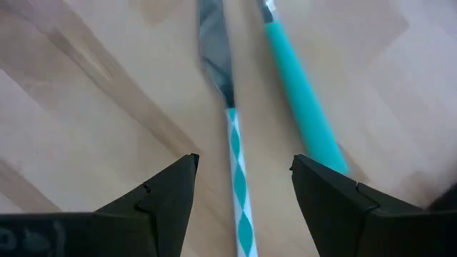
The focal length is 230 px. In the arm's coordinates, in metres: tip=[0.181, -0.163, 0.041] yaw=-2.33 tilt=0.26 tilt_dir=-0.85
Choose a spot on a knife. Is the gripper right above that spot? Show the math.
Knife: at (318, 138)
Going straight down, the gripper lands at: (240, 144)
Gap right in the image: about 0.053 m
Gap up in the image: about 0.005 m
Image right, in the arm's axes = (cos(yaw), sin(yaw)) = (cos(-2.33), sin(-2.33)) = (-0.688, -0.725)
Image up, in the arm's axes = (-sin(yaw), cos(yaw)) = (0.725, -0.688)
Move = gap right * image right + gap up * image up = 0.053 * (-0.688, -0.725) + 0.005 * (0.725, -0.688) = (-0.033, -0.042) m
Target = tip + move = (0.181, -0.163) + (-0.033, -0.042) = (0.148, -0.205) m
Distance to move = sqrt((-0.033)^2 + (-0.042)^2) = 0.053 m
Lined up (within 0.02 m)? 0.053 >= 0.02, so no
